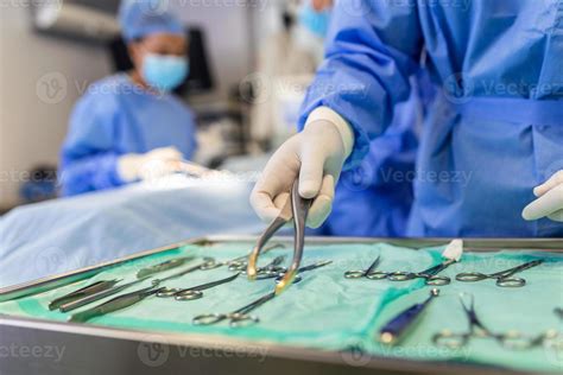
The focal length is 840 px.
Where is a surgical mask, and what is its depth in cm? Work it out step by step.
Location: (165, 71)
Opposite edges: (143, 70), (188, 71)
Span in pixels = sqrt((188 - 143)^2 + (71 - 70)^2) = 45 px
Real span ≈ 13.5 cm
Depth = focal length * real span / span in pixels = 840 * 13.5 / 45 = 252.0 cm
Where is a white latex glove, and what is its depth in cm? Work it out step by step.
Location: (305, 164)
Opposite edges: (265, 220), (343, 120)
Span in pixels = sqrt((343 - 265)^2 + (220 - 120)^2) = 127 px
Real span ≈ 16.2 cm
Depth = focal length * real span / span in pixels = 840 * 16.2 / 127 = 107.1 cm
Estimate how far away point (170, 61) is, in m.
2.497
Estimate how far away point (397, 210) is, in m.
1.432
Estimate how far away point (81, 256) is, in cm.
132.2
